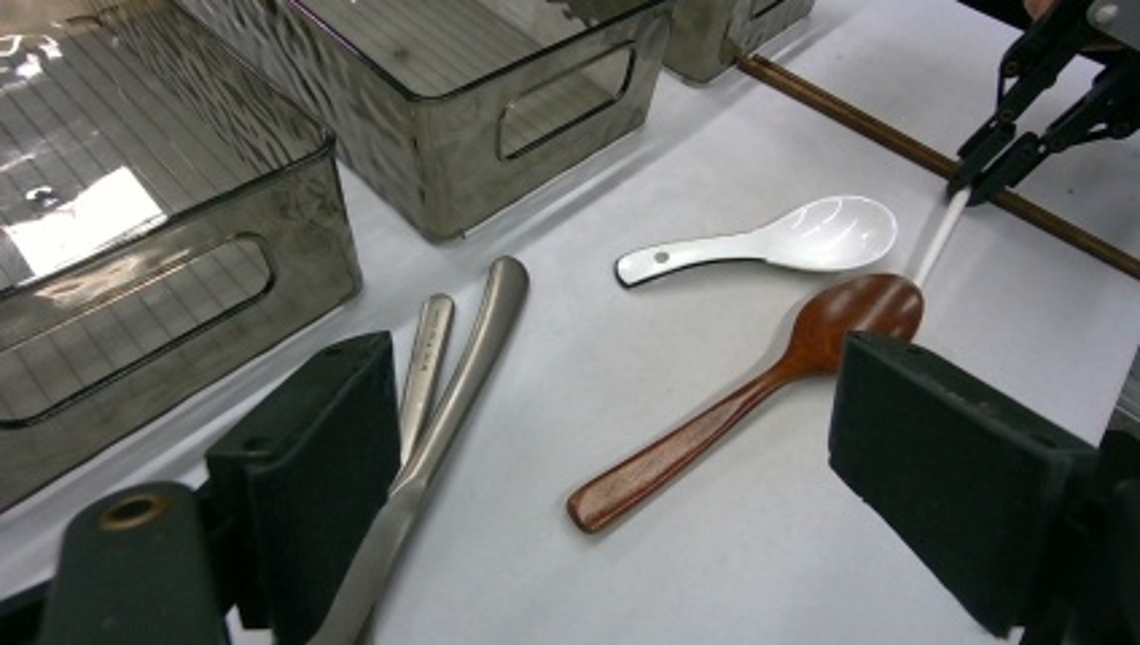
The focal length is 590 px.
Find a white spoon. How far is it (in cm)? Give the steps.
Location: (832, 235)
Edge pixels: (647, 248), (894, 229)
Span in the image = √((894 − 647)² + (248 − 229)²) = 248 px
True span ≈ 11.8 cm
Depth = focal length × true span ÷ span in the image = 590 × 11.8 ÷ 248 = 28.1 cm
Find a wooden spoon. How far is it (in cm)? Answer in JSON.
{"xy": [872, 302], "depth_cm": 24.8}
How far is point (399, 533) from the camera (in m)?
0.19
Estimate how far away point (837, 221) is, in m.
0.28
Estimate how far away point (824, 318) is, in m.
0.25
